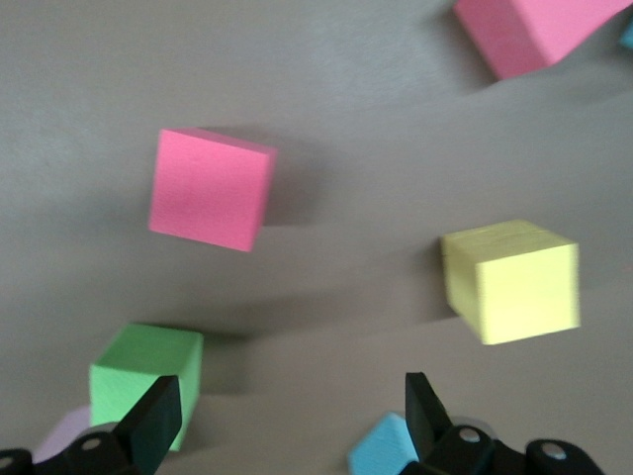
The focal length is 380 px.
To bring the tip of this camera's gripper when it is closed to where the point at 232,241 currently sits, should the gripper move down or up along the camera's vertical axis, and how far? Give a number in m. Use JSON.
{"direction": "up", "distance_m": 0.058}

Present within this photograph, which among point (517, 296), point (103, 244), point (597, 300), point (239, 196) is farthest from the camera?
point (597, 300)

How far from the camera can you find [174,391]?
143 mm

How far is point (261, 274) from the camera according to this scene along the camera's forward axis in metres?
0.293

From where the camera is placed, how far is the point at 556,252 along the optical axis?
0.758 feet

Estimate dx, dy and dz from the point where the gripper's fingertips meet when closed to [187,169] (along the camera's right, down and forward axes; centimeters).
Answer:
(-6.1, -9.7, 4.4)

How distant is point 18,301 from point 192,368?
145mm

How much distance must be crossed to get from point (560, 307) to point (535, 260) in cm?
3.7

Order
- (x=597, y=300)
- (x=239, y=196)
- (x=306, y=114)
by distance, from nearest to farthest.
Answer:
(x=239, y=196) → (x=306, y=114) → (x=597, y=300)

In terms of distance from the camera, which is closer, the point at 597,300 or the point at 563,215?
the point at 563,215

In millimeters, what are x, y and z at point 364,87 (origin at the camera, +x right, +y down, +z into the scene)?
(31, -102, 258)

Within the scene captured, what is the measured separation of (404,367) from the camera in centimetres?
32.0

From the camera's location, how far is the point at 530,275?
0.769 feet

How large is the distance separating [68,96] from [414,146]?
0.780ft

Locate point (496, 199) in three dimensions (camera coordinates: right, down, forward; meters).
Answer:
(0.132, -0.029, 0.283)

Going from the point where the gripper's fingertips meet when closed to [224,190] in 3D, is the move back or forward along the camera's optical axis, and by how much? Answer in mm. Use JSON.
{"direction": "forward", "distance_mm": 48}

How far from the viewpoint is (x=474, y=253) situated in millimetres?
249

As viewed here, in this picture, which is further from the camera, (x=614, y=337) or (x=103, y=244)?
(x=614, y=337)

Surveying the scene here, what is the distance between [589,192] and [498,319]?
131mm

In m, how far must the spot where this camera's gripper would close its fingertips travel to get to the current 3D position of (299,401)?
0.180

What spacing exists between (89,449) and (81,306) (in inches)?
9.14

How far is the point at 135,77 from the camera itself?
252mm

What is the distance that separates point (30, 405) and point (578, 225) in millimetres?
466

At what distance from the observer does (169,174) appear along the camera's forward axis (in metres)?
0.208

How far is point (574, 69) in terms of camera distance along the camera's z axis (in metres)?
0.260

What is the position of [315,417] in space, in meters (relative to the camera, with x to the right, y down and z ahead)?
(-0.003, 0.154, 0.330)

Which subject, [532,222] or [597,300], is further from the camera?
[597,300]
